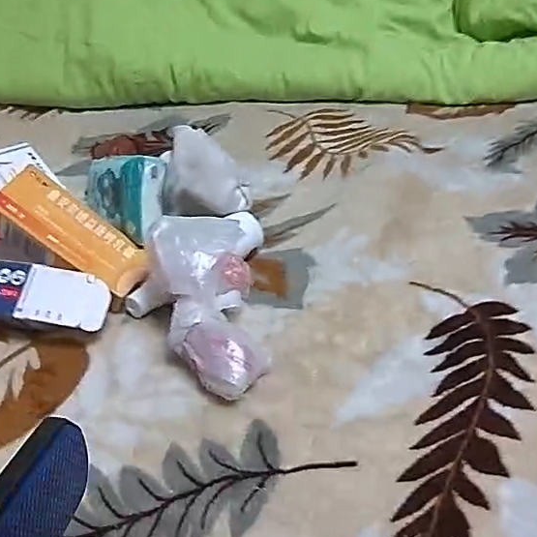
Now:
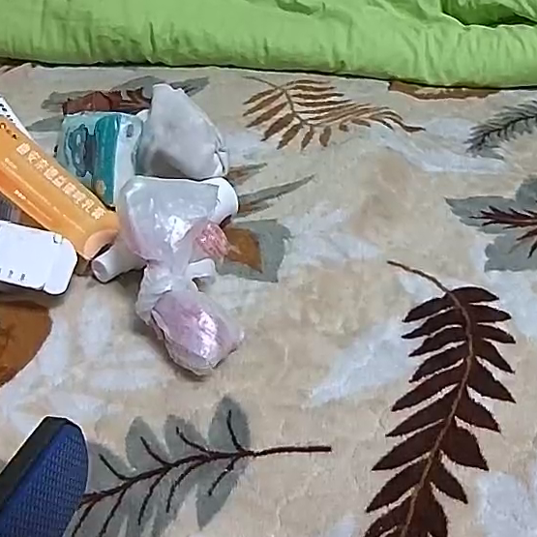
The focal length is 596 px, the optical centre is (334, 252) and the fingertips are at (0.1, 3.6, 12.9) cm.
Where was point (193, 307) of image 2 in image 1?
[222, 336]
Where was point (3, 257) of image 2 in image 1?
[40, 299]
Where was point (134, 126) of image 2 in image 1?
[159, 167]
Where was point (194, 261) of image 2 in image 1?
[222, 293]
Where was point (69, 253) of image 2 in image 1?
[103, 291]
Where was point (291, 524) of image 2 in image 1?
[319, 536]
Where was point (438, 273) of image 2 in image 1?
[459, 289]
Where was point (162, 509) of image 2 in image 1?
[197, 526]
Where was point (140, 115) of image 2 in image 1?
[164, 157]
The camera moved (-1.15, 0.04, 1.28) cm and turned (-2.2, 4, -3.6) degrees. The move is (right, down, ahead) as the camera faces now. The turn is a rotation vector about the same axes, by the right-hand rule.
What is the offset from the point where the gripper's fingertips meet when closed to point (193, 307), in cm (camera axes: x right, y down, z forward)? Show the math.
Same point in image 1: (222, 336)
Lens distortion: small
Without the rotation = (222, 336) rotated by (2.2, -4, 3.6) degrees = (174, 305)
Disparity in x = 174 - 193 = -19 px
Pixels from centre = 174 - 334 = -160 px
Depth = (focal length · move right - pixels from centre · move ahead) / disparity = (596 · (-1.15) - (-160) · 1.28) / (-19) = (-685.4 - (-204.8)) / (-19) = -480.6 / (-19) = 25.3 cm
Right of the camera = (x - centre x) · depth / focal length = (193 - 334) · 25.3 / 596 = -6.0 cm
Down from the camera = (y - centre y) · depth / focal length = (307 - 252) · 25.3 / 596 = 2.3 cm
From the fingertips = (right, down, depth) - fingertips = (-6.0, 2.3, 25.3) - (0.1, 3.6, 12.9) = (-6.1, -1.3, 12.4) cm
Would the fingertips close on that exact spot? no
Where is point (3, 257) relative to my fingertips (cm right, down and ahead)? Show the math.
Same point in image 1: (40, 299)
Lens distortion: too large to triangulate
Depth ≈ 26.6 cm
Right of the camera ≈ -16.6 cm
Down from the camera ≈ 0.3 cm
From the fingertips = (right, down, depth) - fingertips = (-16.6, 0.3, 26.6) - (0.1, 3.6, 12.9) = (-16.7, -3.3, 13.7) cm
Would the fingertips close on that exact spot? no
